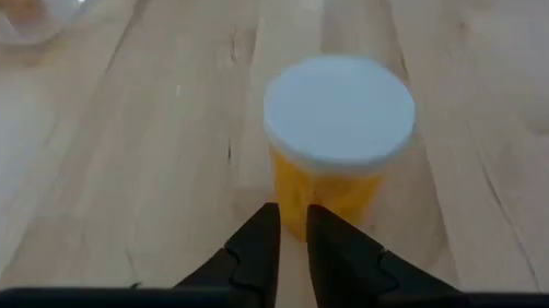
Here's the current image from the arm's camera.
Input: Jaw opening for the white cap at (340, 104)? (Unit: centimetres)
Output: It measures about 4.5 centimetres.
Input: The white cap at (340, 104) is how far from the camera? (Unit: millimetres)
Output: About 109 millimetres from the camera.
